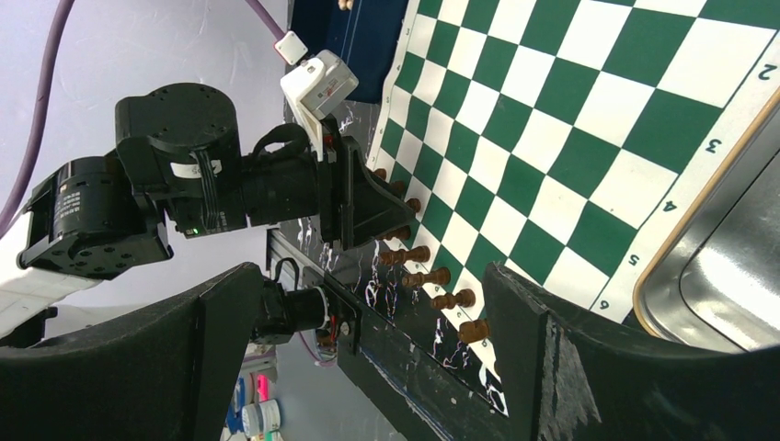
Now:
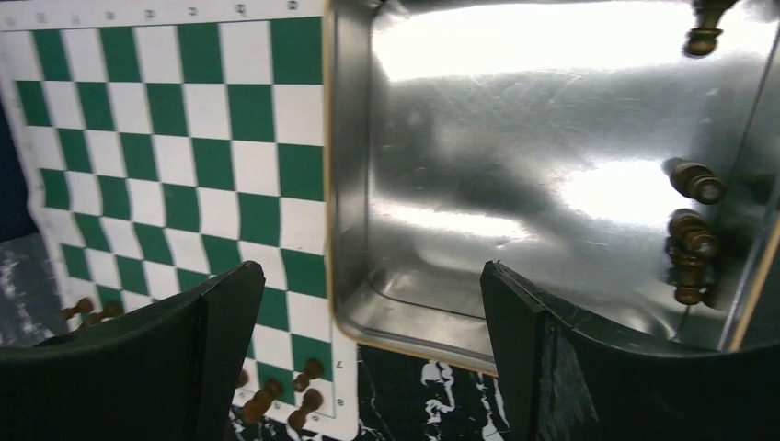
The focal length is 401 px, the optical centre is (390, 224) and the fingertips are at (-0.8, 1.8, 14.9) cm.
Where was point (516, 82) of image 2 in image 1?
out of view
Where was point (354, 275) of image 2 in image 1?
[663, 271]
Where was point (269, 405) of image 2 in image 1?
[481, 339]
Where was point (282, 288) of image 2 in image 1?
[563, 240]
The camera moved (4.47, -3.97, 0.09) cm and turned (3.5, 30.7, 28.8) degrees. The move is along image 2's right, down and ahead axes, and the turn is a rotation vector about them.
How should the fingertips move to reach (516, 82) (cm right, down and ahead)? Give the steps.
In image 1: out of view, so can't triangulate
Depth by eye ≈ 20.1 cm
Right of the camera = (x - centre x) × depth / focal length = (516 - 390) × 20.1 / 401 = 6.3 cm
Down from the camera = (y - centre y) × depth / focal length = (82 - 224) × 20.1 / 401 = -7.1 cm
Offset = (right, down, depth) - fingertips = (6.3, -7.1, 20.1) - (-0.8, 1.8, 14.9) = (7.1, -8.9, 5.2) cm
Between the fingers? no
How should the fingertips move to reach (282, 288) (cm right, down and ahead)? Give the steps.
In image 1: (563, 240)
Lens distortion: small
Corrected for the turn = (563, 240) rotated by (-3.5, -30.7, -28.8) degrees = (340, 235)
Parallax in x = 340 - 282 = 58 px
Pixels from centre = 340 - 390 = -50 px
Depth = (focal length × move right - pixels from centre × move ahead) / parallax = (401 × 4.47 - (-50) × 0.09) / 58 = (1792.47 - (-4.5)) / 58 = 1796.97 / 58 = 31.0 cm
Right of the camera = (x - centre x) × depth / focal length = (282 - 390) × 31.0 / 401 = -8.3 cm
Down from the camera = (y - centre y) × depth / focal length = (288 - 224) × 31.0 / 401 = 4.9 cm
Offset = (right, down, depth) - fingertips = (-8.3, 4.9, 31.0) - (-0.8, 1.8, 14.9) = (-7.5, 3.1, 16.1) cm
Between the fingers? no
